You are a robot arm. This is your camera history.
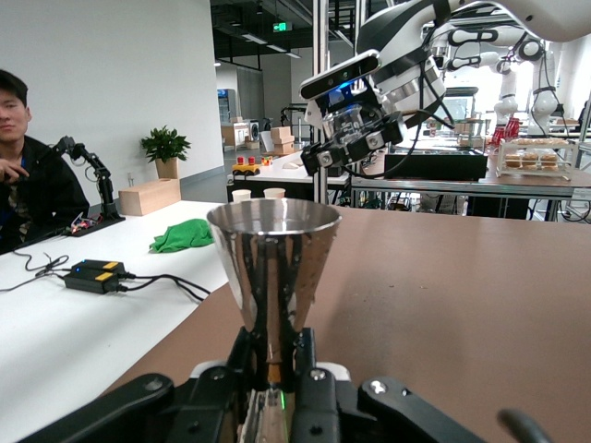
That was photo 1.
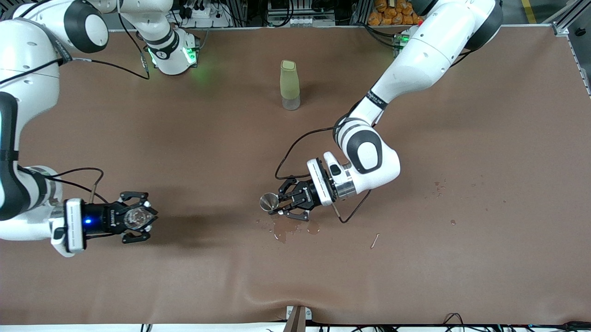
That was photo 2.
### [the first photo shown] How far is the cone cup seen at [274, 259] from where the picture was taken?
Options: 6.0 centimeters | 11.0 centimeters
11.0 centimeters

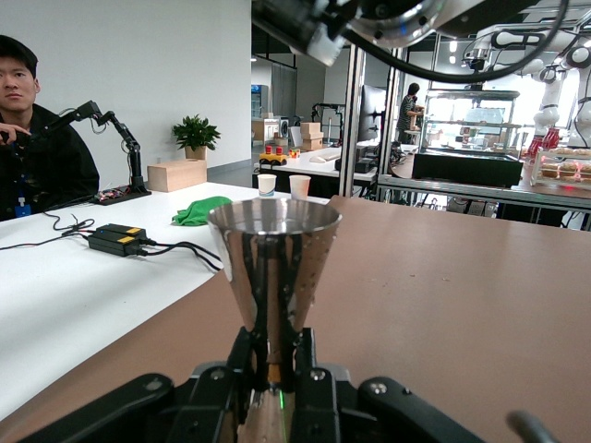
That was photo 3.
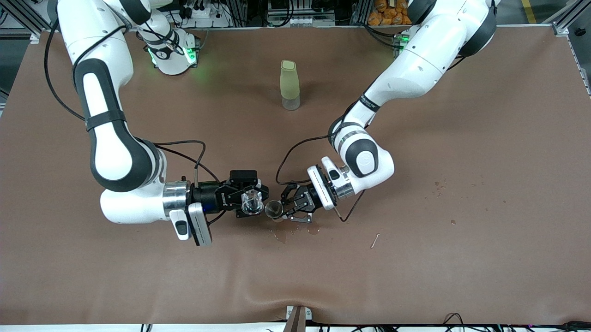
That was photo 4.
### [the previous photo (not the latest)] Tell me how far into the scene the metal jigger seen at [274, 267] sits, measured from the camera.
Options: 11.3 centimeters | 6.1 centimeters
11.3 centimeters

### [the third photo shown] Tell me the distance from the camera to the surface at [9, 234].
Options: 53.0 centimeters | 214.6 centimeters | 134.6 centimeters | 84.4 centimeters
84.4 centimeters

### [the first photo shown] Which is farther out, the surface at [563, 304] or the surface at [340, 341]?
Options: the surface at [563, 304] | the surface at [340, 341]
the surface at [563, 304]

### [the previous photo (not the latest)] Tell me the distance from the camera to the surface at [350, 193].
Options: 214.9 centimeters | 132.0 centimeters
132.0 centimeters

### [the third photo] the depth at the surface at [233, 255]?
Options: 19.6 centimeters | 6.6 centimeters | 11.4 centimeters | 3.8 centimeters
11.4 centimeters

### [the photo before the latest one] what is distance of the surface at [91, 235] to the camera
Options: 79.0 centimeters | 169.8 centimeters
79.0 centimeters

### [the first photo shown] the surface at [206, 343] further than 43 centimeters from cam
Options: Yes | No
Yes

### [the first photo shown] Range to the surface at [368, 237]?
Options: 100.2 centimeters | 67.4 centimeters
100.2 centimeters

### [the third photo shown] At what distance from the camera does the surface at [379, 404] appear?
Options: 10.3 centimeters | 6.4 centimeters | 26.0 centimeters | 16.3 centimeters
10.3 centimeters

